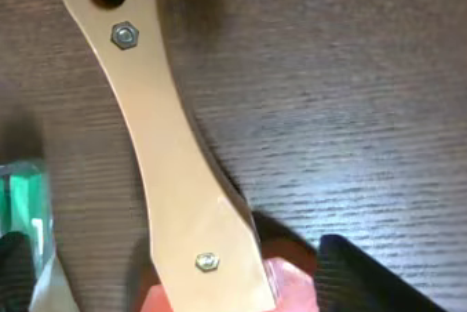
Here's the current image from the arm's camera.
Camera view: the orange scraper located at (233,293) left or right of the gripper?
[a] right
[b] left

a

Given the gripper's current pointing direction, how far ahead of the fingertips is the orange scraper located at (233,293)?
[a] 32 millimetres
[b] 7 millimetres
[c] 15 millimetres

a

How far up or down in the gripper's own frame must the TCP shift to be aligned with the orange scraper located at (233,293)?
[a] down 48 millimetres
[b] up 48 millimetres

a

